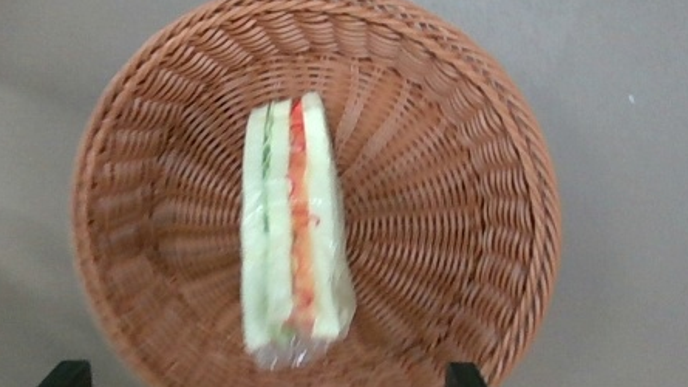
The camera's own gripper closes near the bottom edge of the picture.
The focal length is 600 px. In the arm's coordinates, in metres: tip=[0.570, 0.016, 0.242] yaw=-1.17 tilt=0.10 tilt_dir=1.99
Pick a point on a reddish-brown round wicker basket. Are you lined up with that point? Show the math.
Reddish-brown round wicker basket: at (449, 186)
Going straight down, the gripper lands at: (322, 231)
Gap right in the image ≈ 0.074 m
Gap up in the image ≈ 0.009 m
Image right, in the arm's axes = (cos(yaw), sin(yaw)) = (cos(-1.17), sin(-1.17)) = (0.390, -0.921)
Image up, in the arm's axes = (-sin(yaw), cos(yaw)) = (0.921, 0.390)
Move = gap right × image right + gap up × image up = 0.074 × (0.390, -0.921) + 0.009 × (0.921, 0.390) = (0.037, -0.065) m
New position = tip + move = (0.570, 0.016) + (0.037, -0.065) = (0.607, -0.049) m
Distance to move = √(0.037² + (-0.065)²) = 0.075 m
Lined up (within 0.02 m)? 0.075 ≥ 0.02, so no
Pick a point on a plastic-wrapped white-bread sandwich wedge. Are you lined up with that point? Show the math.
Plastic-wrapped white-bread sandwich wedge: at (299, 297)
Going straight down, the gripper lands at: (322, 231)
Gap right in the image ≈ -0.009 m
Gap up in the image ≈ -0.027 m
Image right, in the arm's axes = (cos(yaw), sin(yaw)) = (cos(-1.17), sin(-1.17)) = (0.390, -0.921)
Image up, in the arm's axes = (-sin(yaw), cos(yaw)) = (0.921, 0.390)
Move = gap right × image right + gap up × image up = -0.009 × (0.390, -0.921) + (-0.027) × (0.921, 0.390) = (-0.028, -0.002) m
New position = tip + move = (0.570, 0.016) + (-0.028, -0.002) = (0.542, 0.014) m
Distance to move = √((-0.028)² + (-0.002)²) = 0.028 m
Lined up (within 0.02 m)? 0.028 ≥ 0.02, so no
